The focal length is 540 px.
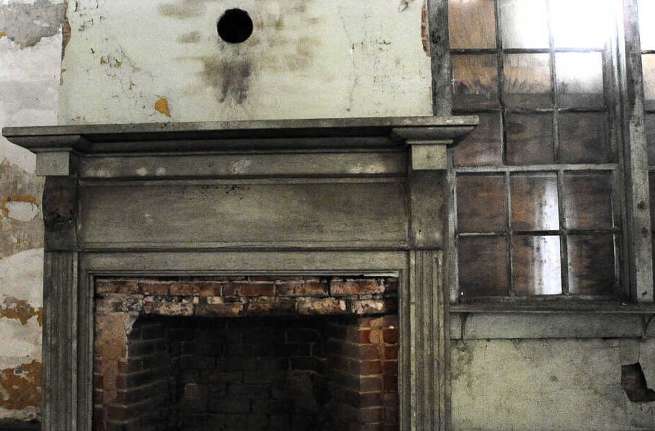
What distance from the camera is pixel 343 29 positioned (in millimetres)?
2653

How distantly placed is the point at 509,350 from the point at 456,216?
75cm

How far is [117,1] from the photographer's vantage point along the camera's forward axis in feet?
8.59

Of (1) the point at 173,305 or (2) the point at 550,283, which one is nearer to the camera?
(1) the point at 173,305

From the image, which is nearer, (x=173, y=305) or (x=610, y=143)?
(x=173, y=305)

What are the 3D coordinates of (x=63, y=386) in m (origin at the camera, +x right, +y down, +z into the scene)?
(-1.21, 0.78, 2.34)

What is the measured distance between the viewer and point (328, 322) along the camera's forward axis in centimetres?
278

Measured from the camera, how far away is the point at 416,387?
2407 mm

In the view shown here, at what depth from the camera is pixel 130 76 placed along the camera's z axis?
102 inches

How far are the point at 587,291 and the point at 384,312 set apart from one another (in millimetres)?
1309

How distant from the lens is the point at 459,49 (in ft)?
10.5

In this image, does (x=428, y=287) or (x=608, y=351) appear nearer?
(x=428, y=287)

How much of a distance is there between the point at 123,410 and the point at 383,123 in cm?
174

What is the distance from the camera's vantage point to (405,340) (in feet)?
8.01

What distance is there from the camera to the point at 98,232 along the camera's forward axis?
242 cm

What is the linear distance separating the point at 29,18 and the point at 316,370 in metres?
2.68

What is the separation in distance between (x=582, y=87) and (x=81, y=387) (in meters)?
3.08

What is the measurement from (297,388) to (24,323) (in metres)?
1.65

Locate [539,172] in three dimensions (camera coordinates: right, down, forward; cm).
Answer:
(115, -23, 318)

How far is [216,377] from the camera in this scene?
2942mm

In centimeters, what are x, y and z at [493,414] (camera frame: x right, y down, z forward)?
(84, 103, 287)
